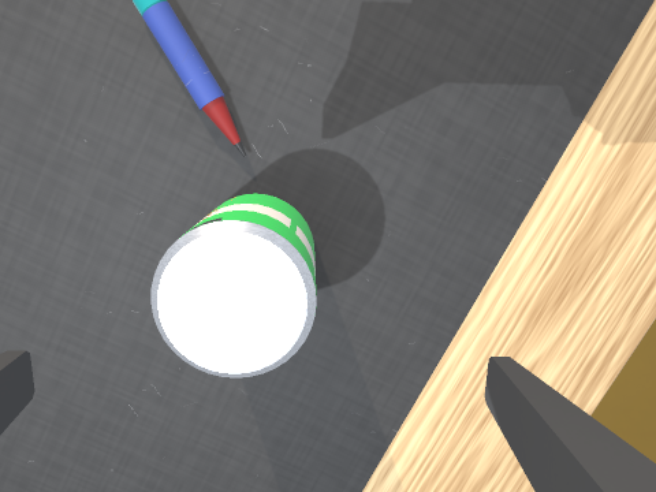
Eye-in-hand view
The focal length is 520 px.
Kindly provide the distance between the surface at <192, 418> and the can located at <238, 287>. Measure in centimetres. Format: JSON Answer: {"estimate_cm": 17.6}
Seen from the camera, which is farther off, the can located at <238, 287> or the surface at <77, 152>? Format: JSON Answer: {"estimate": "surface at <77, 152>"}
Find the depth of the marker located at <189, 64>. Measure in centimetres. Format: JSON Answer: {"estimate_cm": 29.5}
